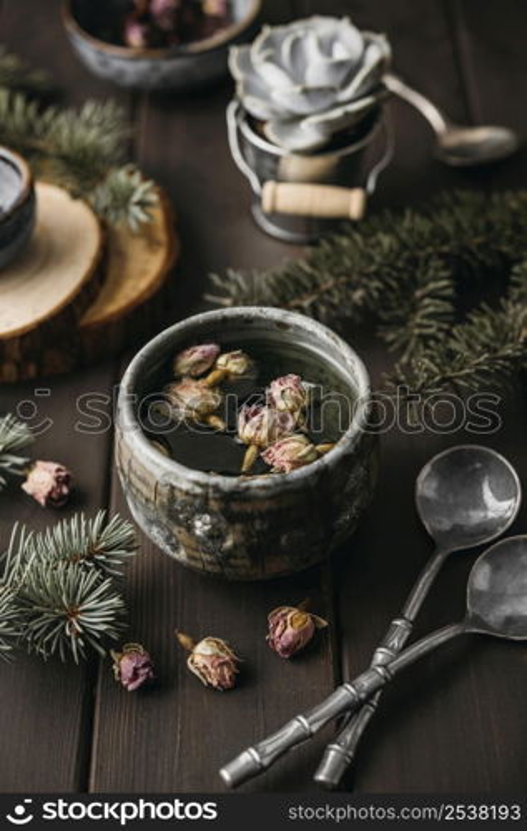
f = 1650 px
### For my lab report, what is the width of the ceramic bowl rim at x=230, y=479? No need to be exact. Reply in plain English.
93 millimeters, roughly.

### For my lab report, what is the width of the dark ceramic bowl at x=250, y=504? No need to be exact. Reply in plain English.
103 millimeters, roughly.

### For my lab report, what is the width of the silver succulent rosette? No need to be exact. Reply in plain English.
72 millimeters, roughly.

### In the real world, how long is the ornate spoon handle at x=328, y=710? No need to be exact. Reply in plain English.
Around 106 millimeters, longest side.

